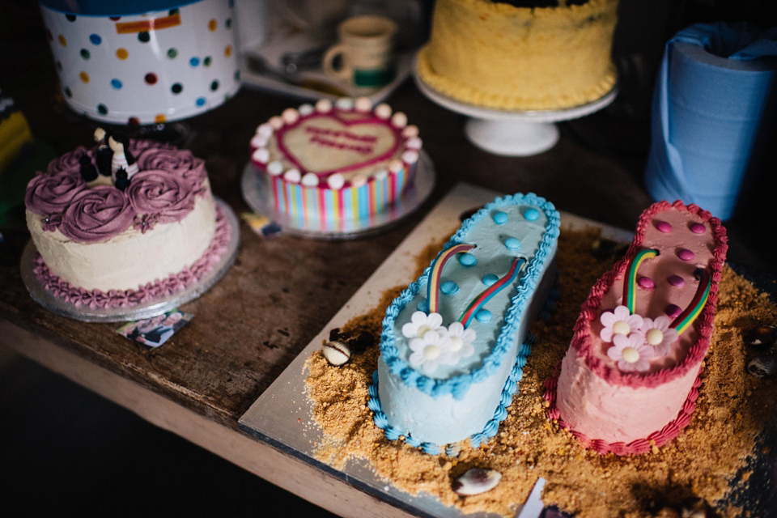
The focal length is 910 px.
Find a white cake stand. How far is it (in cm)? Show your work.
Location: (511, 122)
Endpoints: (419, 88), (612, 101)
Apparent size = sqrt((612 - 419)^2 + (101 - 88)^2) = 193 px
True size: about 28.0 cm
Distance = focal length * true size / apparent size = 910 * 28.0 / 193 = 132.0 cm
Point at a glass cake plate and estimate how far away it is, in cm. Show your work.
Location: (137, 308)
Endpoints: (39, 303), (231, 265)
Apparent size = sqrt((231 - 39)^2 + (303 - 265)^2) = 196 px
True size: about 22.7 cm
Distance = focal length * true size / apparent size = 910 * 22.7 / 196 = 105.4 cm
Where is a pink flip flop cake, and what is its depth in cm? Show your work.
Location: (643, 335)
Endpoints: (596, 449), (696, 206)
Apparent size = sqrt((696 - 596)^2 + (449 - 206)^2) = 263 px
True size: about 25.8 cm
Distance = focal length * true size / apparent size = 910 * 25.8 / 263 = 89.3 cm
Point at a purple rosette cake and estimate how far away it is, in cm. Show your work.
Location: (124, 222)
Endpoints: (30, 231), (222, 214)
Apparent size = sqrt((222 - 30)^2 + (231 - 214)^2) = 193 px
True size: about 21.9 cm
Distance = focal length * true size / apparent size = 910 * 21.9 / 193 = 103.3 cm
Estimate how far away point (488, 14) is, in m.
1.129
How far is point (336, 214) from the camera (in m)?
1.169
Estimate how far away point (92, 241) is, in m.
0.988
